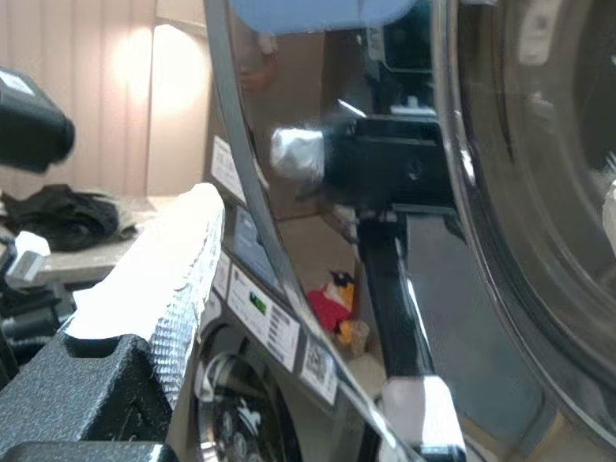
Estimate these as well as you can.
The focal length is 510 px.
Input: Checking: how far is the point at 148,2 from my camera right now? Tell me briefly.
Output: The z-distance from the camera to the point at 148,2 is 1.727 m.
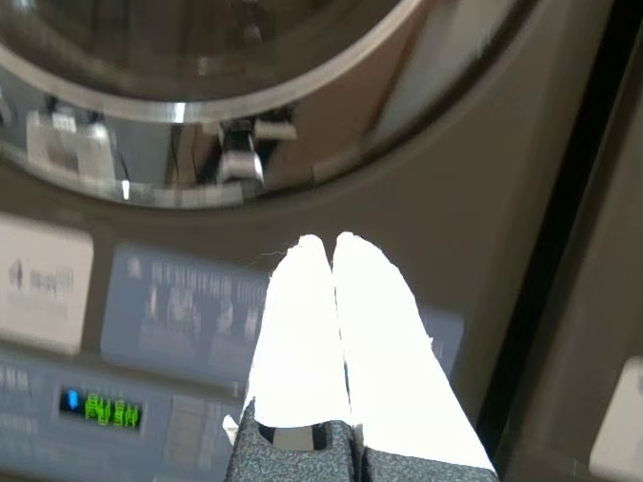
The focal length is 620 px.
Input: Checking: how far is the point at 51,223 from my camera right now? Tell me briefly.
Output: The z-distance from the camera to the point at 51,223 is 0.471 m.
